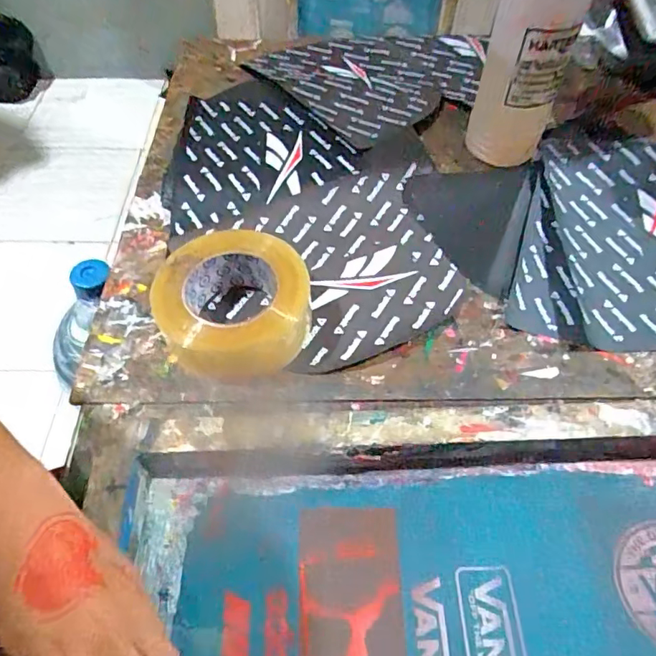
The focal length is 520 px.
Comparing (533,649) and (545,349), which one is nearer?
(533,649)

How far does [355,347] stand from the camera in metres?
0.470

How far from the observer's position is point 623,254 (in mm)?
526

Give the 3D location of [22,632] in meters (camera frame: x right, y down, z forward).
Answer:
(-0.151, 0.150, 0.261)

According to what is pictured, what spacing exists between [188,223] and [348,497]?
1.096 ft

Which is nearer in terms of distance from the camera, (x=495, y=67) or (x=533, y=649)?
(x=533, y=649)

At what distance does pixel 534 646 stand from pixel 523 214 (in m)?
0.393

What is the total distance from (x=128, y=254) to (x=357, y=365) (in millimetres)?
267

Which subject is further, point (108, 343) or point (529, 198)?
point (529, 198)

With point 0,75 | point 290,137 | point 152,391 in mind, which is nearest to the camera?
point 152,391

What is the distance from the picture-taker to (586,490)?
392 mm

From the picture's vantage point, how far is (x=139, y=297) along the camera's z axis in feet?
1.650

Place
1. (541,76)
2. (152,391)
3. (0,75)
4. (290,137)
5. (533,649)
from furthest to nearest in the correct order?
(0,75)
(290,137)
(541,76)
(152,391)
(533,649)

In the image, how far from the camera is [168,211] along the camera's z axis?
567mm

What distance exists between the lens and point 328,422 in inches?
15.27

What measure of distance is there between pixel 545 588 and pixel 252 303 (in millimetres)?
333

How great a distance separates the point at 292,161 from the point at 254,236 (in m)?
0.153

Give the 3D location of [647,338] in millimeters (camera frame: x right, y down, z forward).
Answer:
(292, 9, 474)

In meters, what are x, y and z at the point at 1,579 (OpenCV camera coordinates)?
(-0.168, 0.129, 0.271)

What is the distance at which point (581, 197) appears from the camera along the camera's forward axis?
1.848 ft

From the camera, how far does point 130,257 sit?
534mm

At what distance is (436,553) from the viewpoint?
370 mm

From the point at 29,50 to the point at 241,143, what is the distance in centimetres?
164.2
